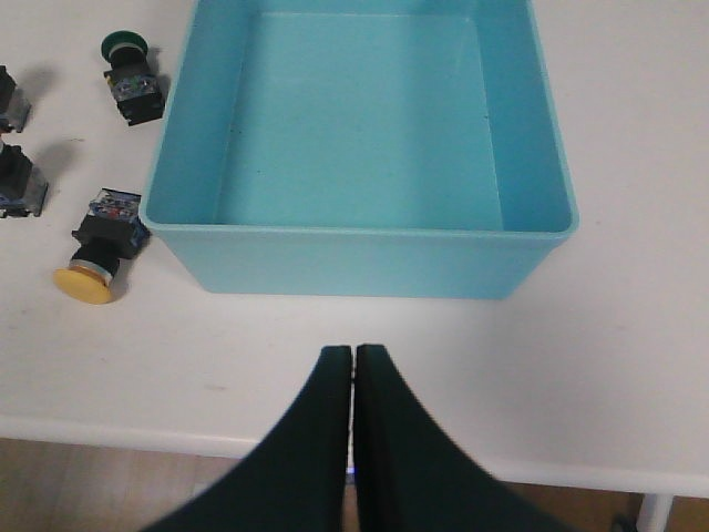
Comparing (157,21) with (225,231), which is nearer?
(225,231)

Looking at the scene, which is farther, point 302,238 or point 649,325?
point 649,325

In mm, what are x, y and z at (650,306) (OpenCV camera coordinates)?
(208, 37, 382)

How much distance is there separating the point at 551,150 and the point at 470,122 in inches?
5.63

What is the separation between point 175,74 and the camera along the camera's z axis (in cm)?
34.4

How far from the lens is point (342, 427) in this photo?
8.4 centimetres

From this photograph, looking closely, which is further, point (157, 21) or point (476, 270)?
point (157, 21)

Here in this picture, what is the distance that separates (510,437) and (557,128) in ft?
0.618

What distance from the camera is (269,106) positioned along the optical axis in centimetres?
46.2

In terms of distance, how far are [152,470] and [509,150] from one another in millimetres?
914

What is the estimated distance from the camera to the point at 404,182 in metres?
0.425

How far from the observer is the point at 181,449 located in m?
0.337

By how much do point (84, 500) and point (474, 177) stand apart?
3.101ft

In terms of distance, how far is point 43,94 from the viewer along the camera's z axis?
472 millimetres

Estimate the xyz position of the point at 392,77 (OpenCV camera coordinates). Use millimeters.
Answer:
(37, -154, 480)

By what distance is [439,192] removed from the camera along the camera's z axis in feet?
1.384

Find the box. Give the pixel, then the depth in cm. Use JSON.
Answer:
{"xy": [366, 232], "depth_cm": 29.1}

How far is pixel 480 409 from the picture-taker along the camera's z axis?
345mm
